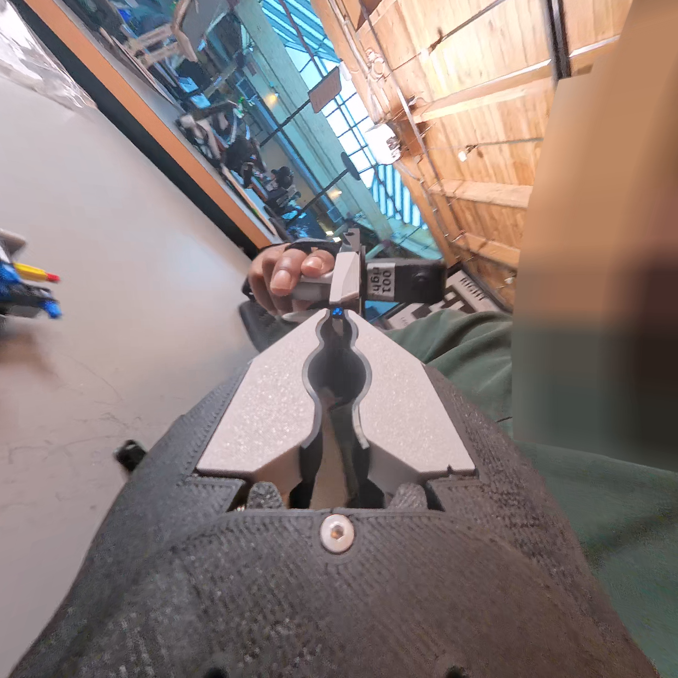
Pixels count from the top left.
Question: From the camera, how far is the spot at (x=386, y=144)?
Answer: roughly 450.0 centimeters

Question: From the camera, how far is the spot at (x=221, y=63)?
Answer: roughly 449.8 centimeters

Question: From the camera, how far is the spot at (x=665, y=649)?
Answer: roughly 16.3 centimeters

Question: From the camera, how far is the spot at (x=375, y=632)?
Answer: roughly 4.0 centimeters

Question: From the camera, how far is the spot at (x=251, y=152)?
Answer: roughly 81.1 centimeters

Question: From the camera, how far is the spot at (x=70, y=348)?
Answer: roughly 15.7 centimeters

